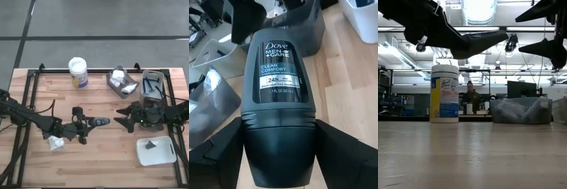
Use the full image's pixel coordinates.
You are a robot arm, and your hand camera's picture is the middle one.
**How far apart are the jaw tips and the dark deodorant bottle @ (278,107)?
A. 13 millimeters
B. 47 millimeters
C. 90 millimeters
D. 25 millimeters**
D. 25 millimeters

